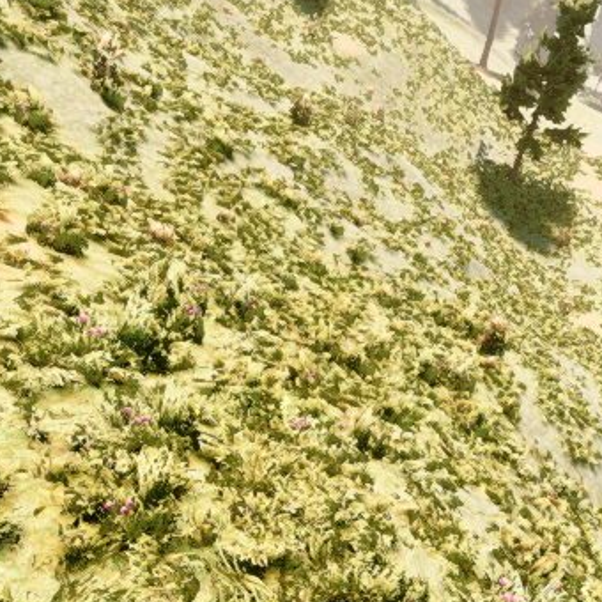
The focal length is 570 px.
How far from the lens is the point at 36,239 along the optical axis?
20.4ft

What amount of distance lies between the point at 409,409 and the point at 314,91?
18367mm

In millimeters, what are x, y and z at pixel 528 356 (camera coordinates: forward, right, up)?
(11856, 5034, -1231)

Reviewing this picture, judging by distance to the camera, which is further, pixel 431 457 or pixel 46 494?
pixel 431 457

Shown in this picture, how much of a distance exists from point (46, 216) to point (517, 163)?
27.4 metres

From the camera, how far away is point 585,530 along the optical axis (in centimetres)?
776

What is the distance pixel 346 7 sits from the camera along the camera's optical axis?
2934 cm

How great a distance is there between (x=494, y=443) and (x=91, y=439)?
686 cm

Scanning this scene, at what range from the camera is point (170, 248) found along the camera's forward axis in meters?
8.40

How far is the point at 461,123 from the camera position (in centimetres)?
3110

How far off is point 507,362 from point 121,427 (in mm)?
9358

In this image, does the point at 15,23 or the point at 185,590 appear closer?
the point at 185,590

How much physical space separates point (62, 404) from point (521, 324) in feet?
42.5

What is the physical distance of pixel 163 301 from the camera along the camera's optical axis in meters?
5.96

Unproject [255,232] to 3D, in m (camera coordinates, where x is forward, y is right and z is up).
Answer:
(10.56, -0.72, 1.14)

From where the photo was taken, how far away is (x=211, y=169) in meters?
11.8

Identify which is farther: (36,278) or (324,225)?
(324,225)

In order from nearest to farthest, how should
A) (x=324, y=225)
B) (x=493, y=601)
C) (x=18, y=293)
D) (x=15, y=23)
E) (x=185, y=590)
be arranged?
(x=185, y=590) < (x=493, y=601) < (x=18, y=293) < (x=15, y=23) < (x=324, y=225)

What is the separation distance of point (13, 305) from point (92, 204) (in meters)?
3.24

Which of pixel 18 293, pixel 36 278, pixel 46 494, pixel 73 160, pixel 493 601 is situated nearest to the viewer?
pixel 46 494

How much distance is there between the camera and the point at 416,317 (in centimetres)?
1112

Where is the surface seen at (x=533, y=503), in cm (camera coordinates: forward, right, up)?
(756, 340, -296)

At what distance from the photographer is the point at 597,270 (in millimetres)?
24552
